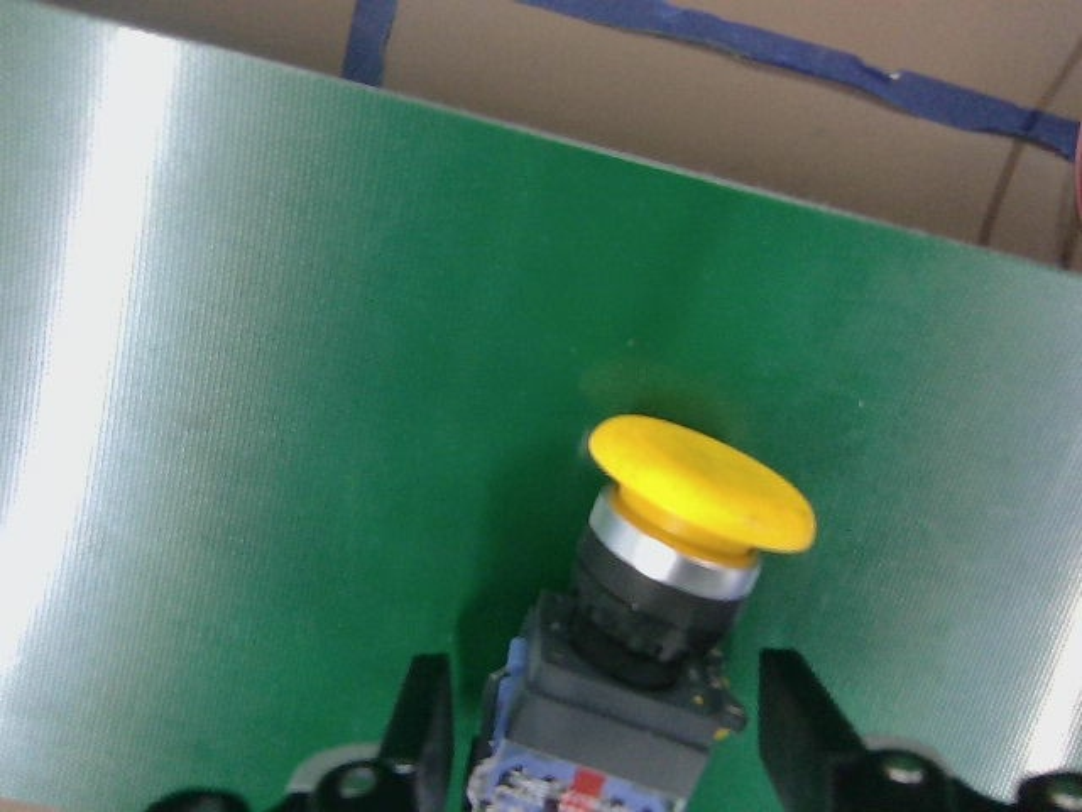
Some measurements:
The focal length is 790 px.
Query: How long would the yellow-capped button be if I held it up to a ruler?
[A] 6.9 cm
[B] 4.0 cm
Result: B
